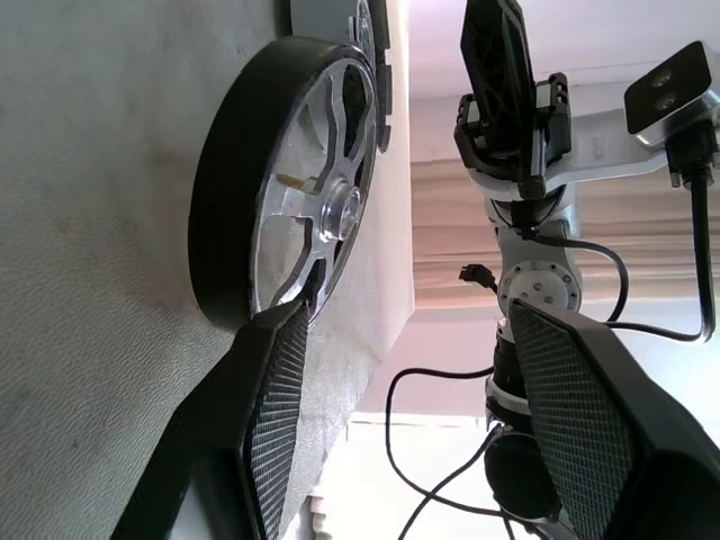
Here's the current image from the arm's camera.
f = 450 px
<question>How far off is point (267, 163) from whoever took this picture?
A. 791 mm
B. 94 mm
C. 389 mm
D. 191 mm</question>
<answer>B. 94 mm</answer>
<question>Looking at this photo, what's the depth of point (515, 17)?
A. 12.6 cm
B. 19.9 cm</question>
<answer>B. 19.9 cm</answer>
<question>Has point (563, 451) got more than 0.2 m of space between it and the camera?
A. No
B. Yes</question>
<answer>A. No</answer>
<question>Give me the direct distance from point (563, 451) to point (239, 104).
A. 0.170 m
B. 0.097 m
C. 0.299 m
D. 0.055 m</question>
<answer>B. 0.097 m</answer>
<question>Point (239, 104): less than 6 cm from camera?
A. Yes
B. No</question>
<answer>B. No</answer>
